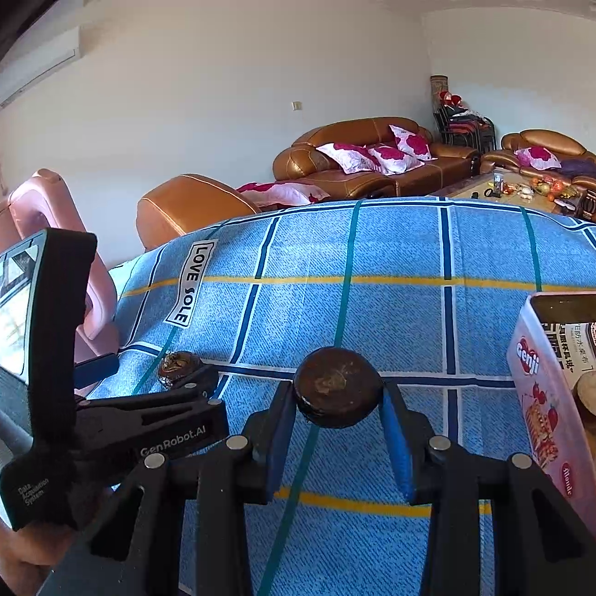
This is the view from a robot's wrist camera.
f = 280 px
the depth at the blue checked cloth? I need it in inches. A rough figure will do. Reply in plain English.
Approximately 8 inches.
How far are the dark brown round fruit at (338,388) and the blue checked cloth at (424,284) from each other? I need it in inches. A rough figure will do. Reply in plain English.
I get 5 inches.
is the dark brown round fruit at (338,388) thinner than 0.81 inches across
True or false?
False.
